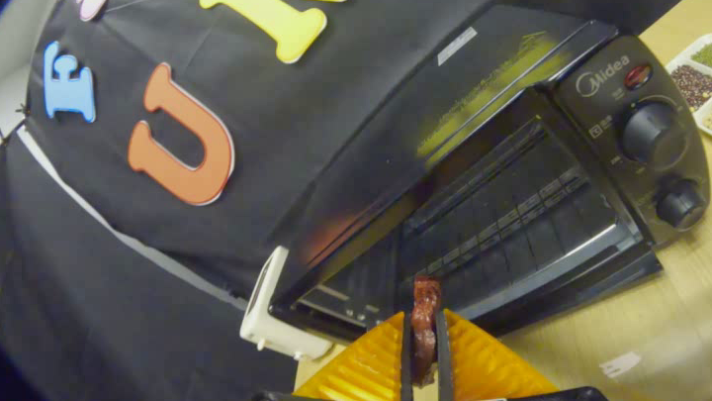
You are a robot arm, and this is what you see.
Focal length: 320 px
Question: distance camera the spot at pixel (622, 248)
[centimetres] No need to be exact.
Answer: 17 centimetres

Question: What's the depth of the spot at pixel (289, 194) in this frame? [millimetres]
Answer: 683 millimetres

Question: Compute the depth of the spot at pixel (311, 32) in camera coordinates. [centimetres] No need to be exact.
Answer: 48 centimetres

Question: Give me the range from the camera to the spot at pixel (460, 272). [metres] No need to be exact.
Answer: 0.30 metres

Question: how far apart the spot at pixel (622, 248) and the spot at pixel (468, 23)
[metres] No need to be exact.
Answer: 0.45 metres

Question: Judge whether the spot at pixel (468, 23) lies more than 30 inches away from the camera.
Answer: no

